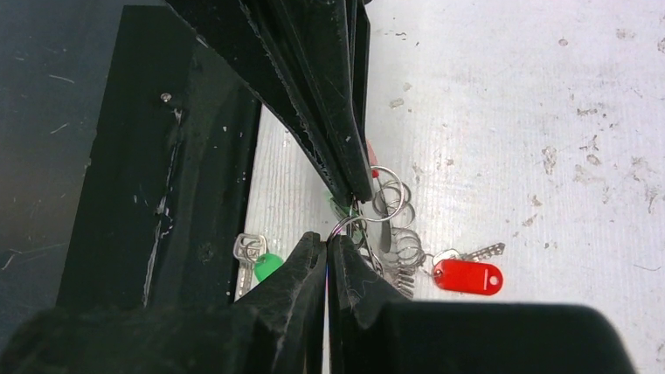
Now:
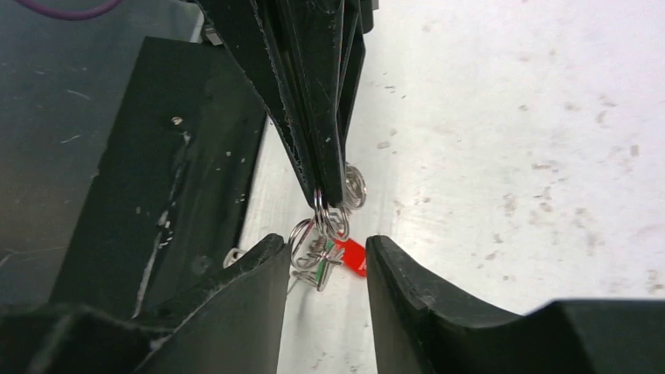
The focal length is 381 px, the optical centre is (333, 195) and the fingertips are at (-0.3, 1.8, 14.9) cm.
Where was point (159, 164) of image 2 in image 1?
[152, 148]
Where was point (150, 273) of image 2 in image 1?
[154, 265]
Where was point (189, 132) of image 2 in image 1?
[179, 109]
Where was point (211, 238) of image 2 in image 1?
[213, 224]
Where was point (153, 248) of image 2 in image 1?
[154, 238]
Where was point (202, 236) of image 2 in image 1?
[204, 222]
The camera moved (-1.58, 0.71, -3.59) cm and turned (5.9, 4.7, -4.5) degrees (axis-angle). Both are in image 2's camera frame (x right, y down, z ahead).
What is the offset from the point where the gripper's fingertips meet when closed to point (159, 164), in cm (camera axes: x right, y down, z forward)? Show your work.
In image 1: (152, 148)
Lens distortion: small
With the camera's turn undone = (152, 148) rotated by (-5.9, -4.7, 4.5) degrees = (117, 171)
Disparity in x = 117 - 159 = -42 px
Pixels from centre = 117 - 333 = -216 px
Depth = (focal length * move right - pixels from centre * move ahead) / disparity = (381 * (-1.58) - (-216) * (-3.59)) / (-42) = (-601.98 - 775.44) / (-42) = -1377.42 / (-42) = 32.8 cm
Right of the camera: about -15.2 cm
Down from the camera: about -2.7 cm
Offset = (right, down, depth) - fingertips = (-15.2, -2.7, 32.8) - (-0.3, 1.8, 14.9) = (-14.9, -4.5, 17.9) cm
Is that point where the fingertips would close? no
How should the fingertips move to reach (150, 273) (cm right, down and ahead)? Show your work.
In image 1: (154, 265)
Lens distortion: small
With the camera's turn undone = (154, 265) rotated by (-5.9, -4.7, 4.5) degrees = (102, 294)
Disparity in x = 102 - 150 = -48 px
Pixels from centre = 102 - 333 = -231 px
Depth = (focal length * move right - pixels from centre * move ahead) / disparity = (381 * (-1.58) - (-231) * (-3.59)) / (-48) = (-601.98 - 829.29) / (-48) = -1431.27 / (-48) = 29.8 cm
Right of the camera = (x - centre x) * depth / focal length = (150 - 333) * 29.8 / 381 = -14.3 cm
Down from the camera = (y - centre y) * depth / focal length = (273 - 195) * 29.8 / 381 = 6.1 cm
Offset = (right, down, depth) - fingertips = (-14.3, 6.1, 29.8) - (-0.3, 1.8, 14.9) = (-14.0, 4.3, 14.9) cm
Is that point where the fingertips would close? no
